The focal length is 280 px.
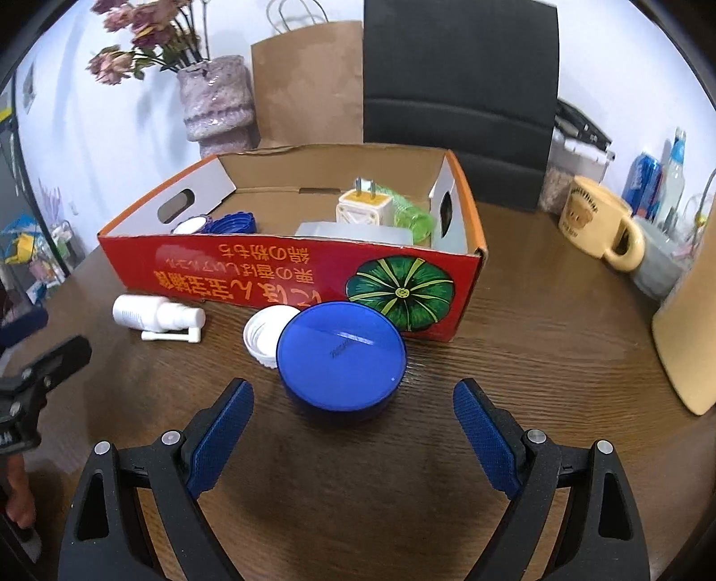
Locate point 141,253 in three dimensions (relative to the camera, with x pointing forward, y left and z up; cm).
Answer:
(17.0, 17.1, 4.0)

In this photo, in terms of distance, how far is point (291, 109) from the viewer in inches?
13.75

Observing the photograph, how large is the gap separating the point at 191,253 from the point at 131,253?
0.084 metres

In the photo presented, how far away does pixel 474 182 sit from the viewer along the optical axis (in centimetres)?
31.8

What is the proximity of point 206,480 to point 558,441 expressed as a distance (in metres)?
0.175

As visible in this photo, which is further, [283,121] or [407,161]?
[283,121]

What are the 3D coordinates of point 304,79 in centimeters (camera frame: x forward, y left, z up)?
(31.1, 7.5, 34.0)

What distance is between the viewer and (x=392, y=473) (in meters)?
0.115

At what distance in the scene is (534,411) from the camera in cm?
13.0

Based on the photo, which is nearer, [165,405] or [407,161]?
[165,405]

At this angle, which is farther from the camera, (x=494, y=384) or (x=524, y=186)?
(x=524, y=186)

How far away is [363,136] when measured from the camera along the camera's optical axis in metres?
0.321

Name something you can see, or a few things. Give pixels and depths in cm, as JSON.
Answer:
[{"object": "white cap", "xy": [264, 333], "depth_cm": 16.0}, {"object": "blue lid", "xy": [343, 353], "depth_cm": 13.3}]

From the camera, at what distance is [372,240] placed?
183 millimetres

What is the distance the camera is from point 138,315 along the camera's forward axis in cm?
16.4

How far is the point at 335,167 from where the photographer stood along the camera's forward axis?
0.318 m

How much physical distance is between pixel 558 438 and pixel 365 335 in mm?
134

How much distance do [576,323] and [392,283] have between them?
171 millimetres
